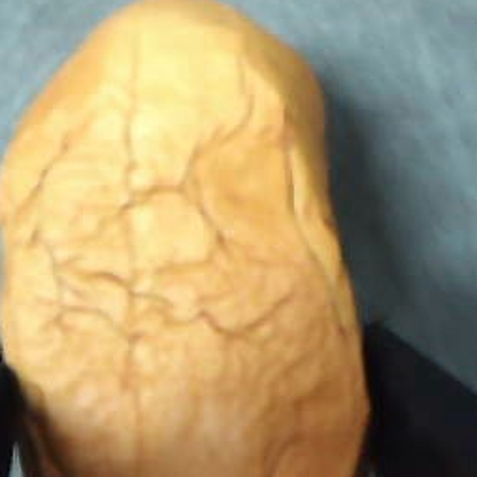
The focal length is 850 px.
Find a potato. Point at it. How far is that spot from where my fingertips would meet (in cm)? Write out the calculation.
Where the fingertips would meet: at (195, 355), depth ≈ 12.3 cm
Potato: at (180, 323), depth ≈ 10.0 cm
Ahead = object depth − fingertip depth = 10.0 − 12.3 = -2.3 cm
Right of the fingertips ≈ -0.2 cm
Down from the fingertips ≈ -0.9 cm
Distance = √(ahead² + right² + down²) = √((-2.3)² + (-0.2)² + (-0.9)²) = 2.5 cm
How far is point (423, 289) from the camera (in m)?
0.155
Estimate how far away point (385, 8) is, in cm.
16.3
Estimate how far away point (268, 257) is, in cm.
10.4
